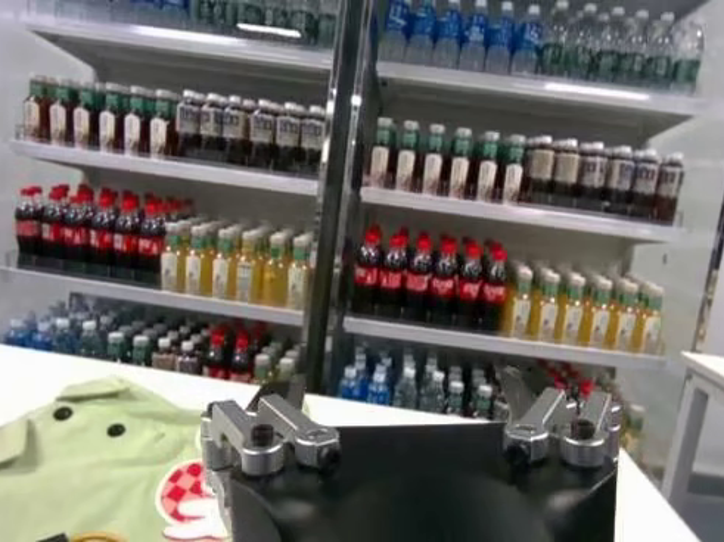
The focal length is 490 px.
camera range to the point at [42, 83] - 1.43m
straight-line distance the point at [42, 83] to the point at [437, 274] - 1.23m
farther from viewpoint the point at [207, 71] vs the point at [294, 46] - The point at [207, 71]
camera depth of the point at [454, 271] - 1.35m
